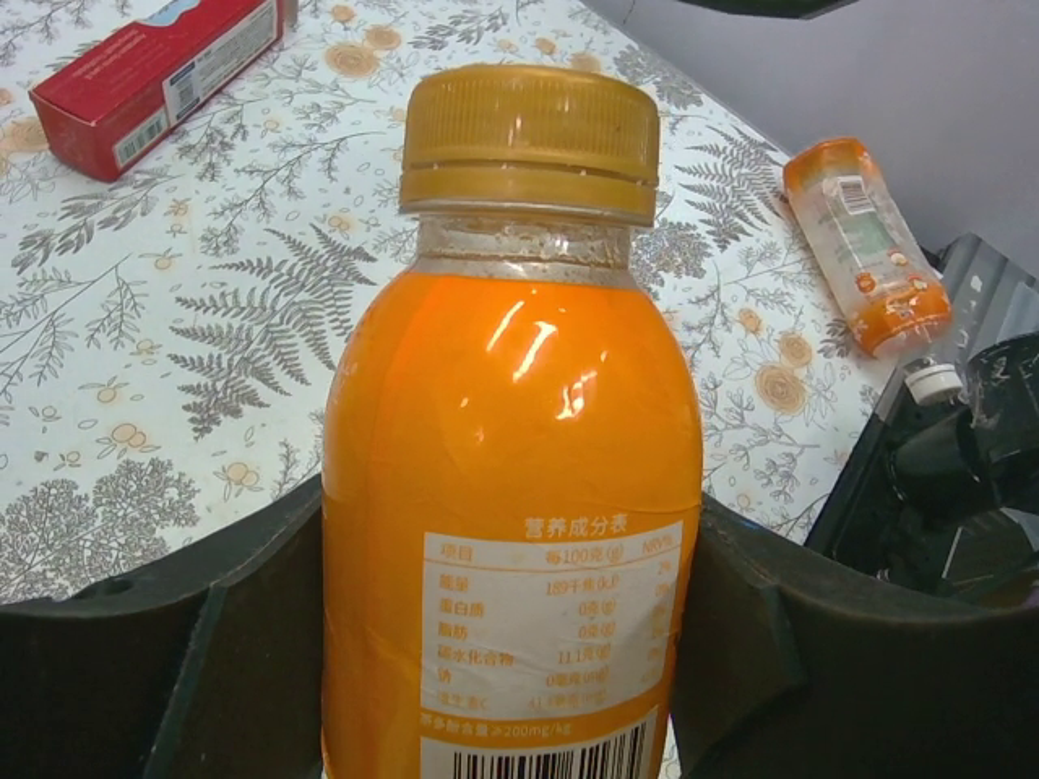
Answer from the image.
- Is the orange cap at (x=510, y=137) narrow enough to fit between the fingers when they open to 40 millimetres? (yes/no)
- Yes
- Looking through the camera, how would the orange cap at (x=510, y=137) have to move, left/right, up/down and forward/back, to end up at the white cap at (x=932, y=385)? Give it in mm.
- 296 millimetres to the right / 26 millimetres down / 356 millimetres forward
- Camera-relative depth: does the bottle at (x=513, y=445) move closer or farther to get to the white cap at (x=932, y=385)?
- Farther
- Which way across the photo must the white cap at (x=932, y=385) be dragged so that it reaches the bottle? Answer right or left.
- Left
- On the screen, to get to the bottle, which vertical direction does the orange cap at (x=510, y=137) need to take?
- Down
